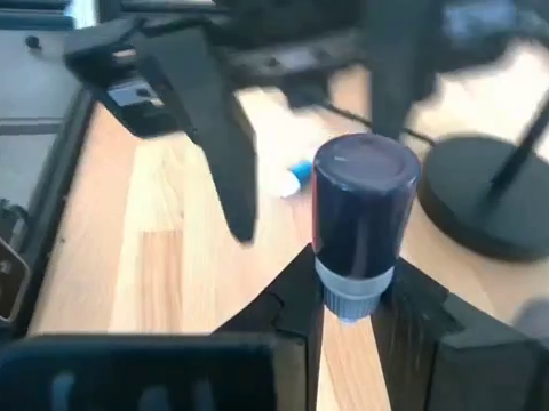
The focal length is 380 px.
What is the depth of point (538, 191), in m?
0.349
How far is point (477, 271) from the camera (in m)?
0.313
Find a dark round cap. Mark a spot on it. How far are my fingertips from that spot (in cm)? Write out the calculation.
Where the fingertips would meet: pixel (347, 267), depth: about 10.9 cm
Dark round cap: pixel (366, 169), depth: about 6.6 cm
Forward = object depth - fingertip depth = 6.6 - 10.9 = -4.3 cm
Right of the fingertips: about -0.1 cm
Down from the fingertips: about -2.5 cm
Straight-line distance = sqrt(forward^2 + right^2 + down^2) = sqrt((-4.3)^2 + (-0.1)^2 + (-2.5)^2) = 5.0 cm
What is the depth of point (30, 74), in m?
1.894
